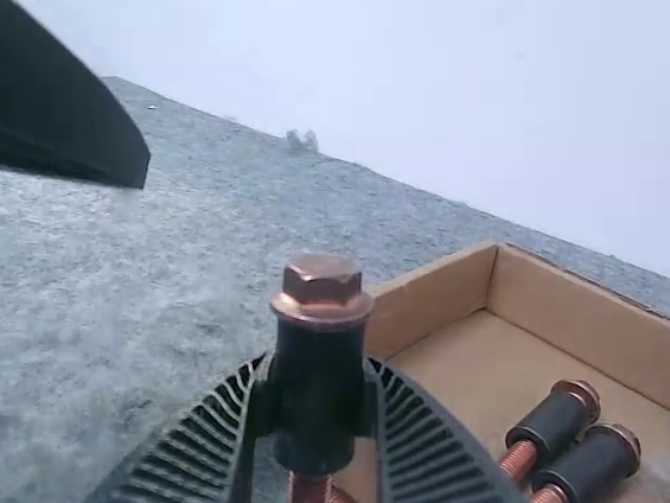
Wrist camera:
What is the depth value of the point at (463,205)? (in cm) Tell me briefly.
Maybe 46.0cm.
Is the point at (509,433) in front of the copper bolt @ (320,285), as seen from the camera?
No
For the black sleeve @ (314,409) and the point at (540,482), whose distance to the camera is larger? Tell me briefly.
The point at (540,482), by depth.
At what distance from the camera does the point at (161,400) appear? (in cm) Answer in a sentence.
I'd estimate 20.3cm.
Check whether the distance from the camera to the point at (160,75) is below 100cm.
Yes
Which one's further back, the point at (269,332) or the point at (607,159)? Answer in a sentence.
That's the point at (607,159).
